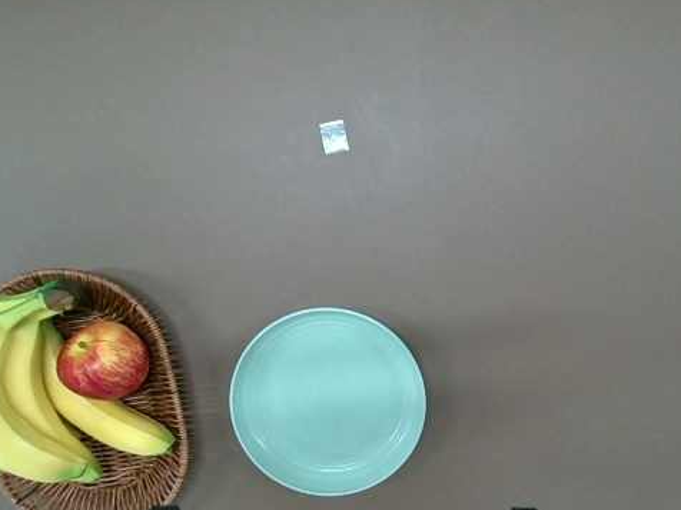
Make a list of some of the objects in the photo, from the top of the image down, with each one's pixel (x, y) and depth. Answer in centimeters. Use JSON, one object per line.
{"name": "red apple", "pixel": [103, 360], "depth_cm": 50.0}
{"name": "turquoise plate", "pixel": [325, 402], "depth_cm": 58.2}

